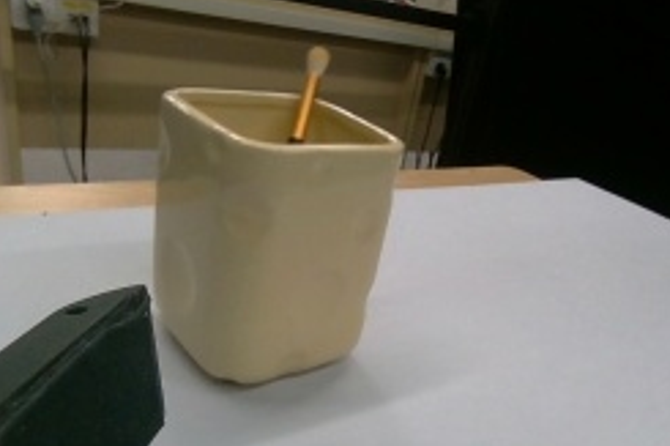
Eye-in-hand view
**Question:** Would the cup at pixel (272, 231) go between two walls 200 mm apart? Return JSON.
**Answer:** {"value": true}

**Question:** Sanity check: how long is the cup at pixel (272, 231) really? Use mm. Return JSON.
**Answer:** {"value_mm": 136}

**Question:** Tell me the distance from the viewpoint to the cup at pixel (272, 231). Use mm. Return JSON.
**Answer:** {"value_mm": 221}

